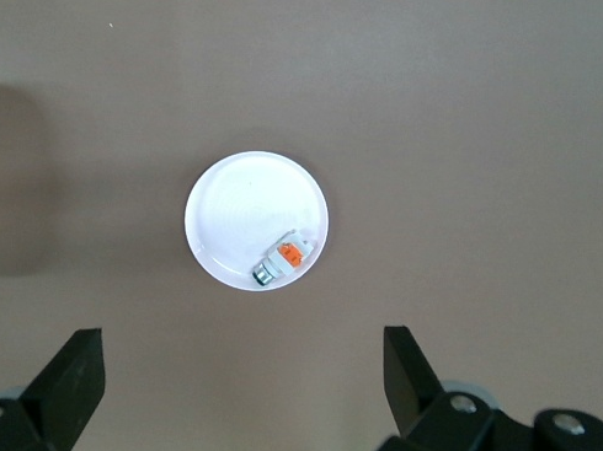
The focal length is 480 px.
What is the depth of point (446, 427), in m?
0.097
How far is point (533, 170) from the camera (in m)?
0.623
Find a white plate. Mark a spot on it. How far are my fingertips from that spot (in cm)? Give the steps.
Where the fingertips would meet: pixel (243, 334), depth ~ 16.4 cm
White plate: pixel (254, 197), depth ~ 62.2 cm
Ahead = object depth - fingertip depth = 62.2 - 16.4 = 45.8 cm
Right of the fingertips ~ -1.6 cm
Down from the fingertips ~ -1.3 cm
Total distance = sqrt(ahead**2 + right**2 + down**2) = sqrt(45.8**2 + (-1.6)**2 + (-1.3)**2) = 45.8 cm
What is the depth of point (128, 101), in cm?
60.9
